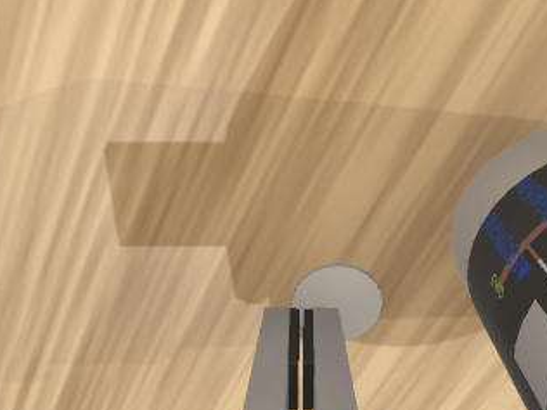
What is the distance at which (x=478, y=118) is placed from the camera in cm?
10.9

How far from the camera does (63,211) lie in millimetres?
123

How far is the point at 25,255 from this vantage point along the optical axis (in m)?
0.129

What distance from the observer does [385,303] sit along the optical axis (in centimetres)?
13.0

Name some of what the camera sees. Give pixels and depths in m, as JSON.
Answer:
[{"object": "coin", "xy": [341, 294], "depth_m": 0.127}]
